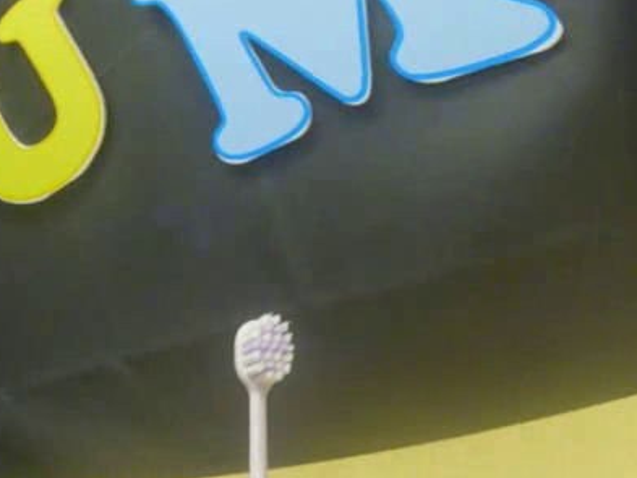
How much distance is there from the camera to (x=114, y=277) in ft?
1.902

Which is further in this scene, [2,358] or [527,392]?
[2,358]

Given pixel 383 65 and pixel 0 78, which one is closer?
pixel 383 65

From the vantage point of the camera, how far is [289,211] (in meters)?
0.494

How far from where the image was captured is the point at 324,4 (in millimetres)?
436

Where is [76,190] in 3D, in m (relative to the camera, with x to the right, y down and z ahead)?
(-0.282, -0.079, 0.578)

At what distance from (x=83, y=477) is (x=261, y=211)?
1.879 feet

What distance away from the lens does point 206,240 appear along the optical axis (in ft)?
1.750

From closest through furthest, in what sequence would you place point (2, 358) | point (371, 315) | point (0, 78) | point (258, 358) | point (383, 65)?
point (258, 358)
point (383, 65)
point (371, 315)
point (0, 78)
point (2, 358)

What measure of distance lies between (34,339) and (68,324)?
8.2cm

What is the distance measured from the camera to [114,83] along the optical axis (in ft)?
1.767

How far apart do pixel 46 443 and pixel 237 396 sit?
0.398 meters

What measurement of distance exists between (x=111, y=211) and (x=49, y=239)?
113 millimetres

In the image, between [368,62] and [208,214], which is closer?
[368,62]

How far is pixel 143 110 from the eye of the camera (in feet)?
1.747

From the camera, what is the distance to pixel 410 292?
467 millimetres

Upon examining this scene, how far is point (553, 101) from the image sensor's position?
385mm

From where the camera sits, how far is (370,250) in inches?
18.64

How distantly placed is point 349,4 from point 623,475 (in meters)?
0.487

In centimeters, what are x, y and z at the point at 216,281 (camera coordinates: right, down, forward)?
(-10.6, 4.8, 53.7)

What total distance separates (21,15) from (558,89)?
0.628 meters

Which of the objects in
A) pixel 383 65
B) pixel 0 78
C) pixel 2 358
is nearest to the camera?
pixel 383 65

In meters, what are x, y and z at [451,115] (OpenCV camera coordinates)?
(0.111, -0.122, 0.421)
